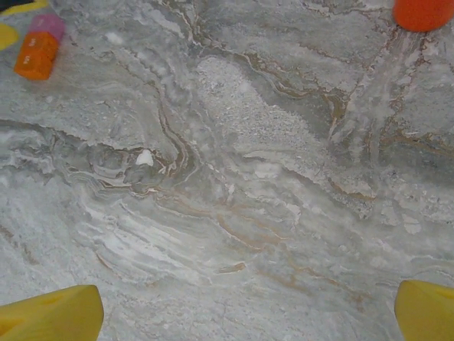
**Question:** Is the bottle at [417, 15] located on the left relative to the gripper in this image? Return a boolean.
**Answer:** False

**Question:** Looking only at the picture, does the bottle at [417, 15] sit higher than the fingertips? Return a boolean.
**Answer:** True.

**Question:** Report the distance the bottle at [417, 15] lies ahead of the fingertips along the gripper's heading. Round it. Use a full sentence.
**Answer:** The forward offset of the bottle at [417, 15] from the gripper's fingertips along the approach axis is 22 cm.

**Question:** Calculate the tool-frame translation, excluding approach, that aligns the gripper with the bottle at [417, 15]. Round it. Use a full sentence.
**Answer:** The gripper should go 15 cm to the right and 9 cm up.

